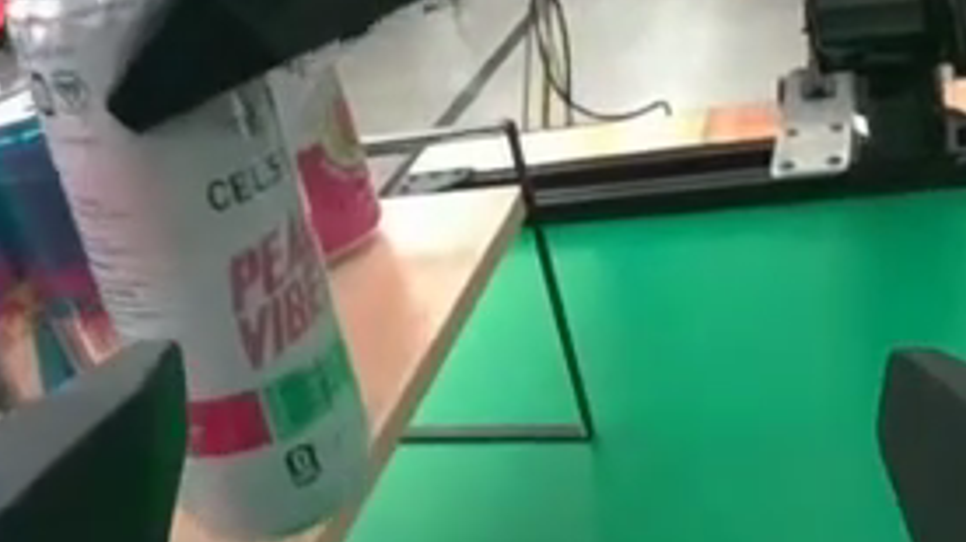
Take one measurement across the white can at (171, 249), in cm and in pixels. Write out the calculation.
Real span ≈ 5.4 cm
Opposite edges: (97, 275), (302, 204)
Span in the image = √((302 − 97)² + (275 − 204)²) = 217 px
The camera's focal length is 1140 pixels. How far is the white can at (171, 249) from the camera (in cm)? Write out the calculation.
Depth = focal length × real span / span in the image = 1140 × 5.4 / 217 = 28.4 cm
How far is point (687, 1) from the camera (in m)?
3.661
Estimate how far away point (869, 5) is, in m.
0.672
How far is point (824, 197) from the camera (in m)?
0.749
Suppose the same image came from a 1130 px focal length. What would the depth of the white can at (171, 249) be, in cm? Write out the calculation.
Depth = focal length × real span / span in the image = 1130 × 5.4 / 217 = 28.1 cm
